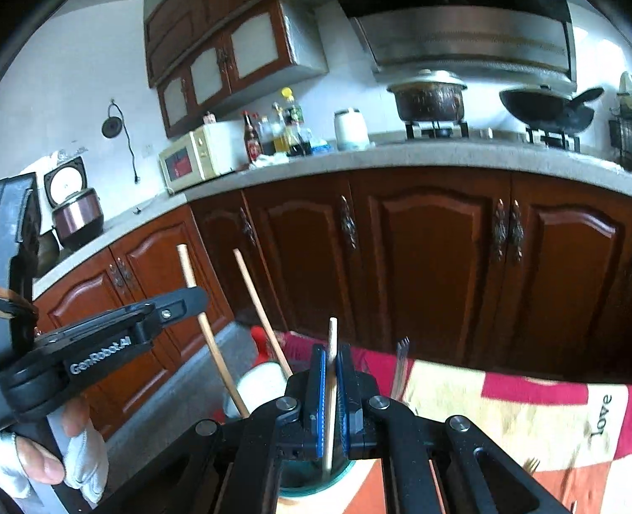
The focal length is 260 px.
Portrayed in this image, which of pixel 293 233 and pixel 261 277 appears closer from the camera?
pixel 293 233

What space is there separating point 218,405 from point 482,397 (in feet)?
3.44

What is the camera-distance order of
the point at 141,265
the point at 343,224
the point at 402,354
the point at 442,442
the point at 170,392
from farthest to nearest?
the point at 170,392 → the point at 141,265 → the point at 343,224 → the point at 402,354 → the point at 442,442

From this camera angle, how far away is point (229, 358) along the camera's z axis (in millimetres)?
1181

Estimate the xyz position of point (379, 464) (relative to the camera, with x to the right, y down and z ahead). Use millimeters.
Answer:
(73, 239, 221)

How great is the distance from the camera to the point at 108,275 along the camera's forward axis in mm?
775

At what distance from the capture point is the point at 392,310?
0.77 m

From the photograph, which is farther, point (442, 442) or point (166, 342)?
point (166, 342)

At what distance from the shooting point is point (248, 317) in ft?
4.16

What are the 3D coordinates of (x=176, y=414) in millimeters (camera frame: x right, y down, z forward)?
(-655, 693, 886)

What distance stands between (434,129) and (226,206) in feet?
2.59

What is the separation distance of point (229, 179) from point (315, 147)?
35.7 cm

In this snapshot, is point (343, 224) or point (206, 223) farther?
point (206, 223)

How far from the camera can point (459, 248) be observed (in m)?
0.57

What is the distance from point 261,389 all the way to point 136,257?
0.98 meters

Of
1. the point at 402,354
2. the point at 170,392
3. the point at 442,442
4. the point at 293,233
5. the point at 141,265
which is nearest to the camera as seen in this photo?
the point at 442,442

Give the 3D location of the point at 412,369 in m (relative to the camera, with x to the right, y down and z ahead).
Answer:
(0.120, 0.136, 0.281)

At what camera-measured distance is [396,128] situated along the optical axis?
1.01 meters

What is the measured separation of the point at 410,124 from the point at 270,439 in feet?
2.94

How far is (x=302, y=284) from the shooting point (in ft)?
3.06

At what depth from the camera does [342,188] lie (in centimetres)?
66.9

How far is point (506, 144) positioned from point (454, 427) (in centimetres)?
63.4

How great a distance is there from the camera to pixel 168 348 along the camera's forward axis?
1013mm
